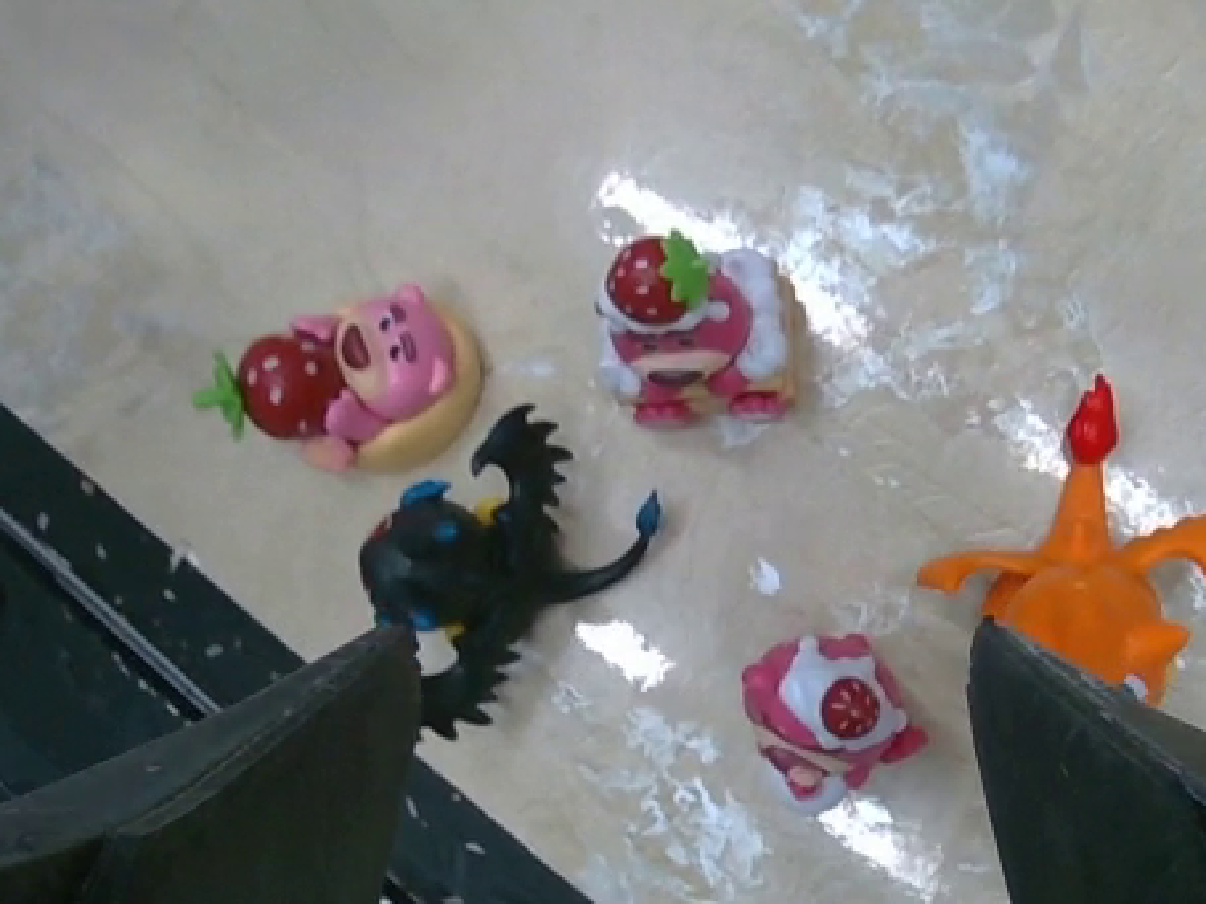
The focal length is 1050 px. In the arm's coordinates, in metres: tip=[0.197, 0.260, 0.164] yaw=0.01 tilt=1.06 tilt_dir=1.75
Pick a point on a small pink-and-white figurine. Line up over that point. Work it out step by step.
Small pink-and-white figurine: at (822, 703)
Where the gripper would land: (811, 660)
Offset right in the picture ≈ 0.003 m
Offset up in the picture ≈ -0.009 m
Picture right, in the arm's axes = (cos(yaw), sin(yaw)) = (cos(0.01), sin(0.01)) = (1.000, 0.010)
Picture up, in the arm's axes = (-sin(yaw), cos(yaw)) = (-0.010, 1.000)
Move = offset right · picture right + offset up · picture up = 0.003 · (1.000, 0.010) + (-0.009) · (-0.010, 1.000) = (0.003, -0.009) m
Goal = tip + move = (0.197, 0.260) + (0.003, -0.009) = (0.200, 0.251) m
Length of the move = √(0.003² + (-0.009)²) = 0.009 m
Lined up before moving (within 0.02 m)? 0.009 < 0.02, so yes
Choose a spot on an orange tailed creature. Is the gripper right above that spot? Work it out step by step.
Orange tailed creature: at (1077, 595)
Where the gripper would land: (811, 660)
Offset right in the picture ≈ 0.057 m
Offset up in the picture ≈ 0.013 m
Picture right, in the arm's axes = (cos(yaw), sin(yaw)) = (cos(0.01), sin(0.01)) = (1.000, 0.010)
Picture up, in the arm's axes = (-sin(yaw), cos(yaw)) = (-0.010, 1.000)
Move = offset right · picture right + offset up · picture up = 0.057 · (1.000, 0.010) + 0.013 · (-0.010, 1.000) = (0.057, 0.014) m
Goal = tip + move = (0.197, 0.260) + (0.057, 0.014) = (0.254, 0.274) m
Length of the move = √(0.057² + 0.014²) = 0.059 m
Lined up (within 0.02 m)? 0.059 ≥ 0.02, so no
